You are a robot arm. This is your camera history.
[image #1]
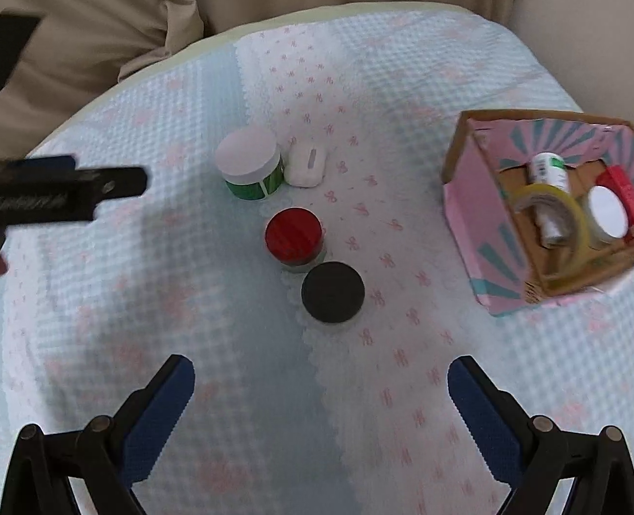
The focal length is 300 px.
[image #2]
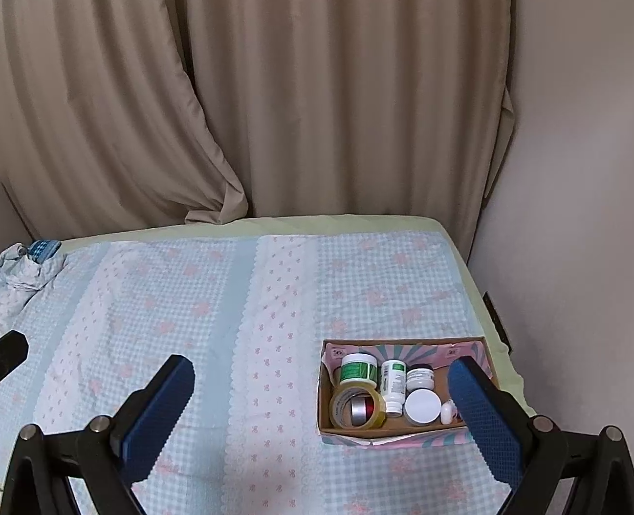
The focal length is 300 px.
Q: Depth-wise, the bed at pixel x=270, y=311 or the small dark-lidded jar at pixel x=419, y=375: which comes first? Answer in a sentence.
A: The small dark-lidded jar is closer.
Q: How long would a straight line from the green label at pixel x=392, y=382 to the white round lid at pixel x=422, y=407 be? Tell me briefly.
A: Looks like 73 millimetres.
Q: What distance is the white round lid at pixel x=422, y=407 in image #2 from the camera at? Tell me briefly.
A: Around 460 millimetres.
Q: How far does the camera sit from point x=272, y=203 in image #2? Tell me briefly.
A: Somewhere near 1017 millimetres.
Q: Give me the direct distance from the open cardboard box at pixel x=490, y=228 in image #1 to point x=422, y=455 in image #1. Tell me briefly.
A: About 206 millimetres.
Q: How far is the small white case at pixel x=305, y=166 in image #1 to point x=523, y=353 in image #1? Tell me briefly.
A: 302 millimetres
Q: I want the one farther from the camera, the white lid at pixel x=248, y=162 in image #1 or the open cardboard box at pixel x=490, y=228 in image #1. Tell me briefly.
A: Looks like the white lid.
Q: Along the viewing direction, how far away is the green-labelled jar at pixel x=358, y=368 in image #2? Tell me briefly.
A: Approximately 506 millimetres.
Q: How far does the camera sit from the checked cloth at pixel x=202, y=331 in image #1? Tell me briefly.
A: Roughly 281 millimetres.
